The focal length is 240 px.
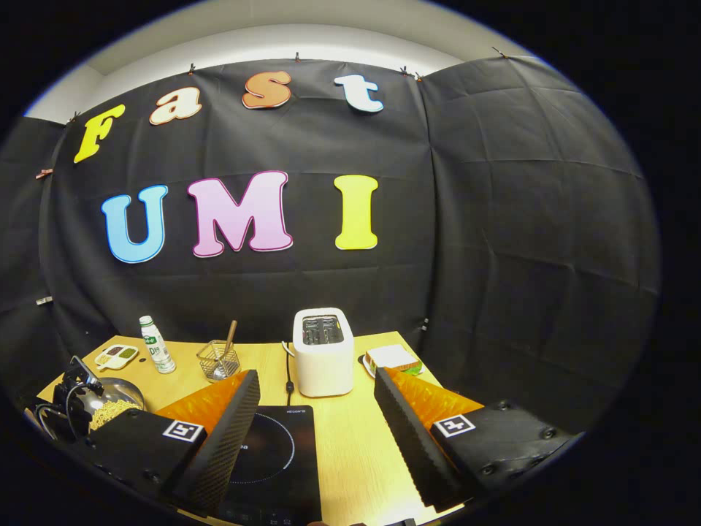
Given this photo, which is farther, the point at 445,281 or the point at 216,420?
the point at 445,281

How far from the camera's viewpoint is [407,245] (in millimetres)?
899

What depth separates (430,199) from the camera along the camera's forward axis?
2.975 feet

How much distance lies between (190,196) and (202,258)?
0.851 ft

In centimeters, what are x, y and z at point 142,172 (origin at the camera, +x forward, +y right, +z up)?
(55.2, -76.1, 40.8)

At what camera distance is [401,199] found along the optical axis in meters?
0.867

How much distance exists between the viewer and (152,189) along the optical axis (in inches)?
22.97

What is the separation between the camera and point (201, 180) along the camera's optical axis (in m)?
0.647

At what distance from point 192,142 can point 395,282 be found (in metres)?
1.000

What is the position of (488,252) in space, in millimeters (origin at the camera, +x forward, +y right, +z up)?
(722, 493, 45)

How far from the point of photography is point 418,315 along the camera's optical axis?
3.164ft

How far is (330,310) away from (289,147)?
64.8cm

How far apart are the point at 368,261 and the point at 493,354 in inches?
24.84

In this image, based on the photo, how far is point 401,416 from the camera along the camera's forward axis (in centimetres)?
8.6

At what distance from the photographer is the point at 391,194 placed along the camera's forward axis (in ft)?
2.796

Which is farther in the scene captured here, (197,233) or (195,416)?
(197,233)

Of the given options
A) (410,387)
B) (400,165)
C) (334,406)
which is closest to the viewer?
(410,387)
